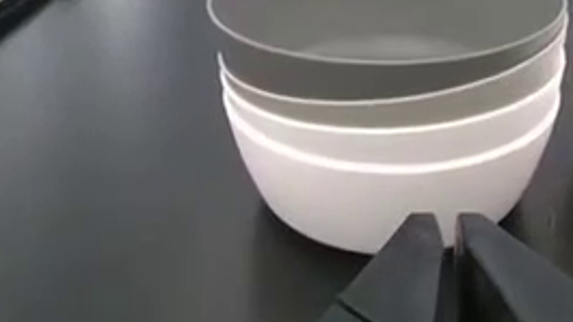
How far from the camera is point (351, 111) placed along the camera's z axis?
258mm

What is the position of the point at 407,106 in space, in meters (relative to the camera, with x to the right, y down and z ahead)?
(0.045, -0.020, 0.254)

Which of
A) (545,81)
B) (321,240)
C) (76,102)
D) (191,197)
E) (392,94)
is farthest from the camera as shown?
(76,102)

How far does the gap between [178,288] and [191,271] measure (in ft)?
0.037

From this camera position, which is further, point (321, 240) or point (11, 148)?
point (11, 148)

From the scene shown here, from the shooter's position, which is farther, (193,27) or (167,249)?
(193,27)

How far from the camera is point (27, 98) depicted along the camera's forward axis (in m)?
0.470

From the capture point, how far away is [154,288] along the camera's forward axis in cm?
31.1

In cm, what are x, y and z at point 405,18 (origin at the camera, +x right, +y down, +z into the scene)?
(6.6, -7.9, 37.9)

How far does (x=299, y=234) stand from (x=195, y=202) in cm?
6.1

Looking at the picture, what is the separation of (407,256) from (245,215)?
266 mm

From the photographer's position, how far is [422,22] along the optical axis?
375 mm

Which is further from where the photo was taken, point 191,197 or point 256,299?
point 191,197

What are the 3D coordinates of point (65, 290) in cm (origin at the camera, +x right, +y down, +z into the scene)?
(-9.2, 5.5, 31.6)

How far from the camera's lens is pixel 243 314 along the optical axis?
0.293m

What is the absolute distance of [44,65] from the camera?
0.509 m

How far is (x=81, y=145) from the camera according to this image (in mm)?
415

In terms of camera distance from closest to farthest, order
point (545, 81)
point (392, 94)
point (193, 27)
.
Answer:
point (392, 94)
point (545, 81)
point (193, 27)

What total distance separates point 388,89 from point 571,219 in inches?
5.30

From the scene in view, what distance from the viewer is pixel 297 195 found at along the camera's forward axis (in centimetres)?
29.0

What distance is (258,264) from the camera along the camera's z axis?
1.043 feet

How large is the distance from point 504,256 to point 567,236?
25.1cm

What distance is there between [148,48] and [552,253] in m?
0.334
